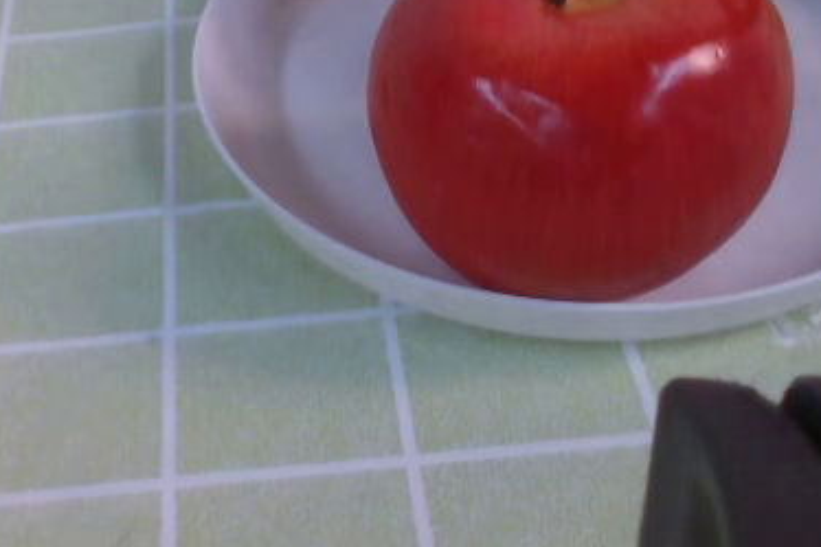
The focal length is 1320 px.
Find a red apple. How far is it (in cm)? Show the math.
Location: (580, 64)
Opposite edges: (395, 195), (769, 0)
Size in the image = sqrt((769 - 395)^2 + (195 - 0)^2) = 422 px
Physical size ≈ 7.7 cm
Distance = focal length * physical size / size in the image = 1320 * 7.7 / 422 = 24.1 cm
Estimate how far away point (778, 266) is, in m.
0.278
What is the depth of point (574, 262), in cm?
24.8
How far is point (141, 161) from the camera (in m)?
0.330
